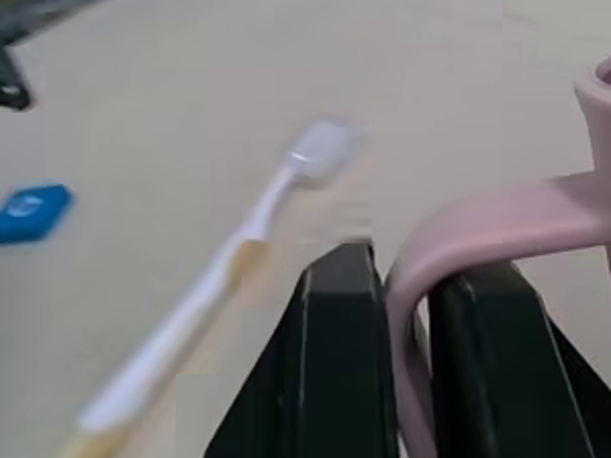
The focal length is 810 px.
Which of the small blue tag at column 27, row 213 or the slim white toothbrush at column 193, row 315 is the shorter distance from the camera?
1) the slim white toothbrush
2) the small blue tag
1
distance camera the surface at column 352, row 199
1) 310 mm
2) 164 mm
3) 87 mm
1
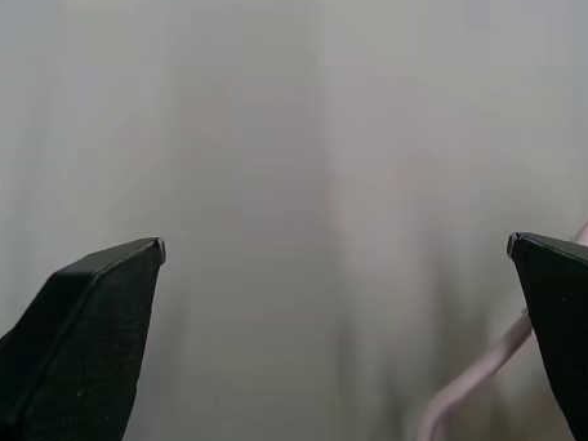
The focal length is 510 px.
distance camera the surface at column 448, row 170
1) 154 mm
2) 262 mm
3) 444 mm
1
